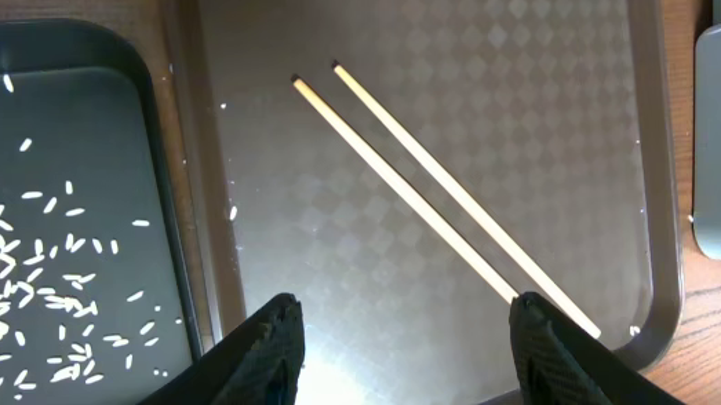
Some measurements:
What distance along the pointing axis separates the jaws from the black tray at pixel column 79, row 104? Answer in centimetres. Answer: 11
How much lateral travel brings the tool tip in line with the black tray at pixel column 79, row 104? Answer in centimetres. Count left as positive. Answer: +14
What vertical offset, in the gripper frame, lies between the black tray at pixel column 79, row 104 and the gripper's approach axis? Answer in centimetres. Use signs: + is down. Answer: -1
